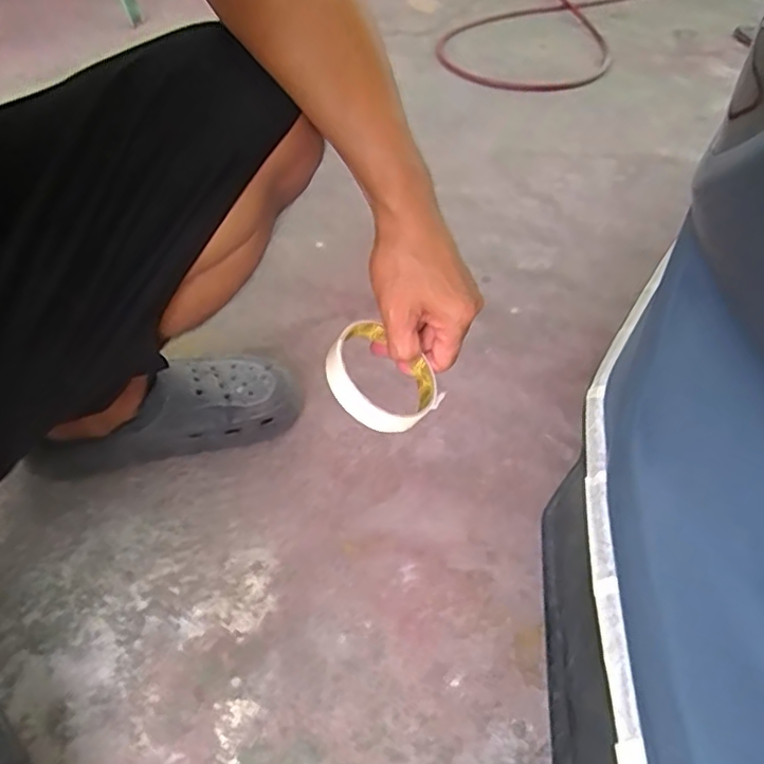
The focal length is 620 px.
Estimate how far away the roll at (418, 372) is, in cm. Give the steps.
Endpoints: (339, 334), (436, 408)
Physical span ≈ 8.7 cm
Span in the image = √((436 − 339)² + (408 − 334)²) = 122 px
Distance from the camera = focal length × physical span / span in the image = 620 × 8.7 / 122 = 44.2 cm
